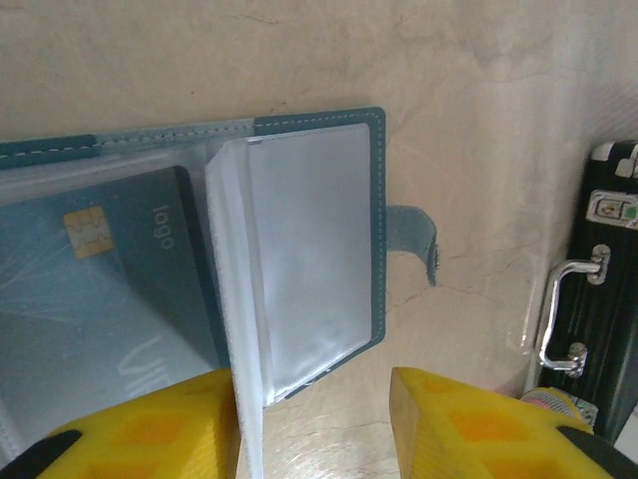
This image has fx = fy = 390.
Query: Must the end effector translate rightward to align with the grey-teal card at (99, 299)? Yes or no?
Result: no
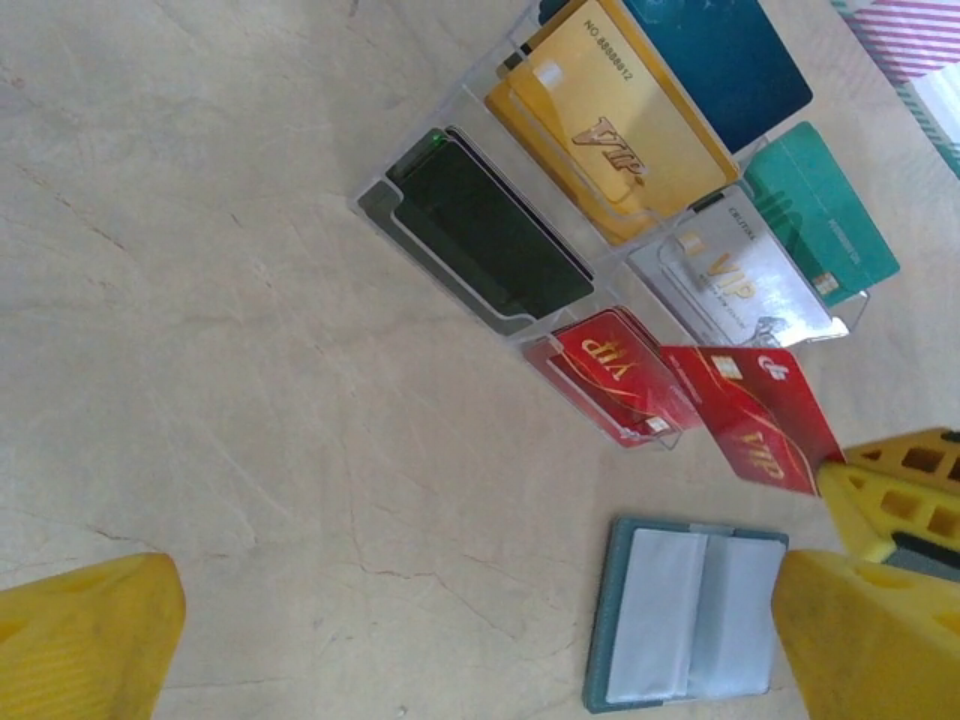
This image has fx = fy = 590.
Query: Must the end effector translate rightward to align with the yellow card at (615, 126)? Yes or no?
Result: yes
